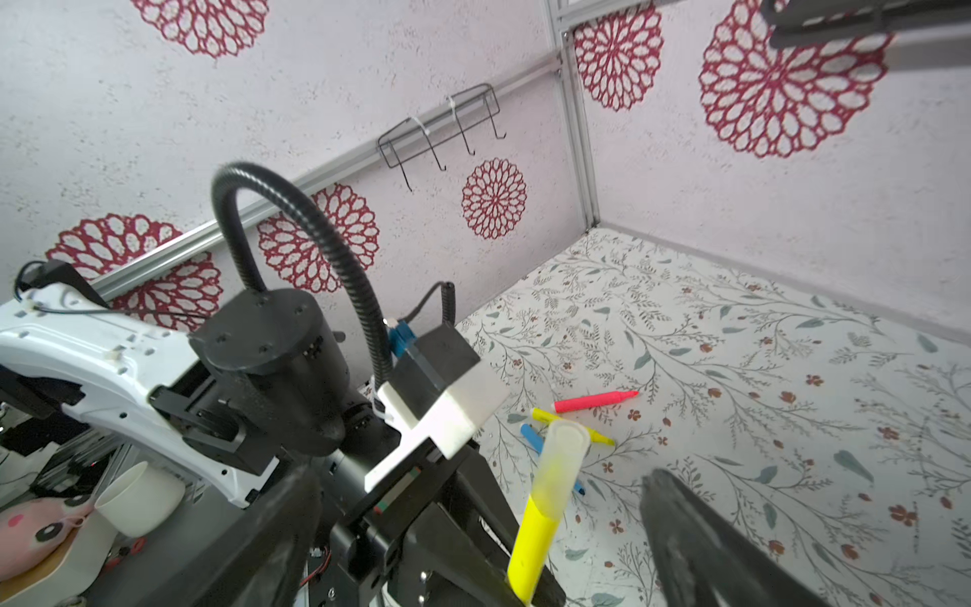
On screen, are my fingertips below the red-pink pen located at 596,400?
Yes.
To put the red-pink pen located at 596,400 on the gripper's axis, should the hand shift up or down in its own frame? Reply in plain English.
For pointing at the red-pink pen located at 596,400, the required vertical shift in gripper coordinates is down.
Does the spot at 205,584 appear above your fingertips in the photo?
No.
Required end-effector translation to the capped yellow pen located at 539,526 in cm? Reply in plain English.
The displacement from the fingertips to the capped yellow pen located at 539,526 in the end-effector frame is 2.5 cm to the right, 5.4 cm down and 2.2 cm forward.
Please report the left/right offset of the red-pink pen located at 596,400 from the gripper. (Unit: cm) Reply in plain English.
The horizontal offset in the image from the tool tip to the red-pink pen located at 596,400 is 16.8 cm to the right.
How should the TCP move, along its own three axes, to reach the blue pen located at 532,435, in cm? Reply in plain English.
Measured from the fingertips in the end effector's frame, the blue pen located at 532,435 lies 7.4 cm to the right, 29.4 cm down and 28.2 cm forward.
